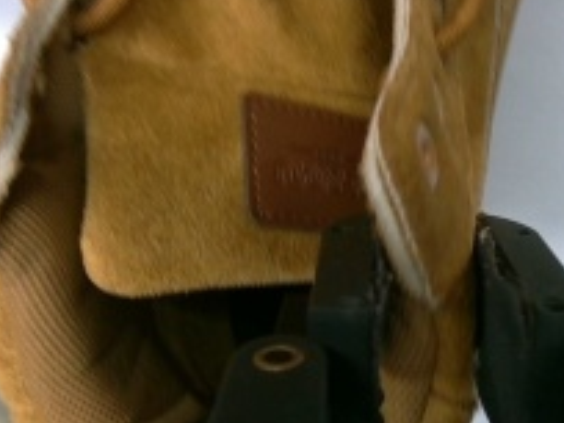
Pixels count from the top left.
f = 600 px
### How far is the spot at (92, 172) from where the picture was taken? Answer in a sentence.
The estimated depth of the spot at (92, 172) from the camera is 10.8 centimetres.

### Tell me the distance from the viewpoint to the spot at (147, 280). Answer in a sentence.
The spot at (147, 280) has a depth from the camera of 10.5 centimetres.

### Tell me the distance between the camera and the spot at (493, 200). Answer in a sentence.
Seen from the camera, the spot at (493, 200) lies at a depth of 22.6 centimetres.

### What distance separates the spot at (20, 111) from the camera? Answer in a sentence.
Along the camera's viewing axis, the spot at (20, 111) is 10.2 centimetres out.

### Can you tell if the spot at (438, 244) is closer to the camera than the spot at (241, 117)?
Yes.

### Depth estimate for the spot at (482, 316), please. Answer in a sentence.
In this image, the depth of the spot at (482, 316) is roughly 8.7 centimetres.

